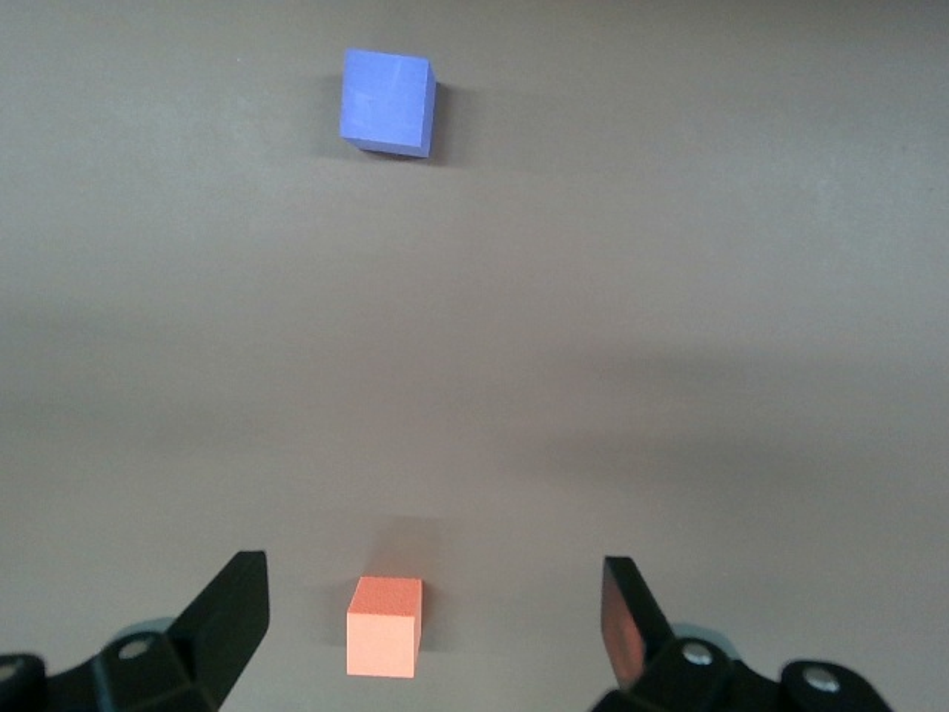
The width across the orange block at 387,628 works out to 6.7 centimeters.
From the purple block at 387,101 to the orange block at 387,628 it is 43.0 centimeters.
